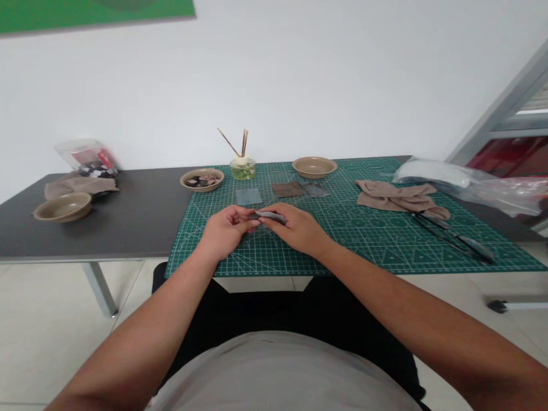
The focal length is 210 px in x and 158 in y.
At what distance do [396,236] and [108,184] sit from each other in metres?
0.703

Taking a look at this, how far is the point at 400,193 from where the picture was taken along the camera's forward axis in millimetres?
503

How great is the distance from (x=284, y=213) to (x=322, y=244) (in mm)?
83

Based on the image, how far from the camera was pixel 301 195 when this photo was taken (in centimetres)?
52.1

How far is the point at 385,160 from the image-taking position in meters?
0.666

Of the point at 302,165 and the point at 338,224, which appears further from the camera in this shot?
the point at 302,165

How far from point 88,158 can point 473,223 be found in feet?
3.250

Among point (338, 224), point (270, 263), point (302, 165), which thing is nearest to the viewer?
point (270, 263)

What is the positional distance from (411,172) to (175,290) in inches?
23.87

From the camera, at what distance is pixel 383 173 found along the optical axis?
0.601 metres

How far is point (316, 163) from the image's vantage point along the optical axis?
0.578 m

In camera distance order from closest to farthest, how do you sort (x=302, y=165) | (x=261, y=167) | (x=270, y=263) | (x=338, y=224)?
(x=270, y=263)
(x=338, y=224)
(x=302, y=165)
(x=261, y=167)

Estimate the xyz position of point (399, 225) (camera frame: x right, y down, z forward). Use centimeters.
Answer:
(23.9, 4.9, 45.1)

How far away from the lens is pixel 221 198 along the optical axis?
1.669 ft

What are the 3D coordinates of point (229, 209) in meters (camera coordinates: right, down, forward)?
(-0.078, 0.010, 0.361)

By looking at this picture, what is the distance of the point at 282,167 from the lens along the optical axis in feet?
2.068

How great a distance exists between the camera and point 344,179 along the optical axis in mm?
580

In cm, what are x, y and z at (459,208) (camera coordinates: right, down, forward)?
(37.9, 0.5, 49.8)

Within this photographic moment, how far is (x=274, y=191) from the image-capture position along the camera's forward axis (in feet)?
1.749

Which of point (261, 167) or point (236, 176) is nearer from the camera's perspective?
point (236, 176)

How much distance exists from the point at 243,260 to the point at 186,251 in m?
0.110

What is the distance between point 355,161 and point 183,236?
0.558m

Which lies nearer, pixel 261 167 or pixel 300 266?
pixel 300 266
